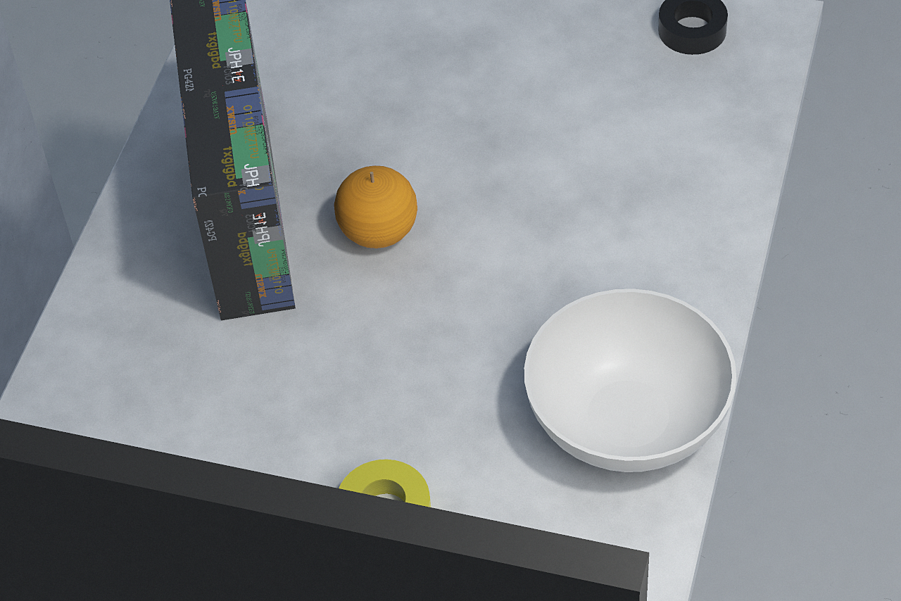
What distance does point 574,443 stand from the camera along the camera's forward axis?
1386 mm

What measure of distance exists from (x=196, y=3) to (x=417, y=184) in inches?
8.90

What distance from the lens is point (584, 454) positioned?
1386 mm

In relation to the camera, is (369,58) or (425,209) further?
(369,58)

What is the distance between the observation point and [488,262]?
155.8cm

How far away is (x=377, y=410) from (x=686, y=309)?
237 mm

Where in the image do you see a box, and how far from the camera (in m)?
[231, 157], 1.443 m

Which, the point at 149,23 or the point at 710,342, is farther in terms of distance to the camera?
the point at 149,23

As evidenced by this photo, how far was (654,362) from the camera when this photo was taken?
1480 millimetres

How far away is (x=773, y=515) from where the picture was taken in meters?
2.210

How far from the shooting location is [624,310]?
147.5 centimetres

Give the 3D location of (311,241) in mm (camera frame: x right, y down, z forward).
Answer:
(-109, -46, 1580)

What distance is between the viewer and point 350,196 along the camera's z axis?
1.535 metres

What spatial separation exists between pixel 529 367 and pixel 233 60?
0.322 metres

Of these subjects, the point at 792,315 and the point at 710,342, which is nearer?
the point at 710,342

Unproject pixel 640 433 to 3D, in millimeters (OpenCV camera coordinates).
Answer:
(137, 95, 1450)

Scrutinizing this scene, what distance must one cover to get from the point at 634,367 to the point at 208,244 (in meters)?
0.324

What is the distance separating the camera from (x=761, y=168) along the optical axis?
63.11 inches
